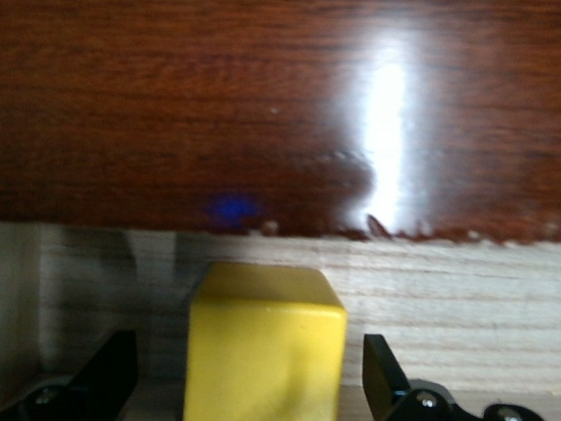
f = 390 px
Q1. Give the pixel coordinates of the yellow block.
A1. (262, 362)

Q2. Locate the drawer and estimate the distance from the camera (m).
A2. (456, 302), 0.18 metres

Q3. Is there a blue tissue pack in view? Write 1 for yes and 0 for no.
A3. 0

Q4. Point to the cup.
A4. not in frame

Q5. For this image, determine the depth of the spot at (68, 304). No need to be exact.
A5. approximately 0.17 metres

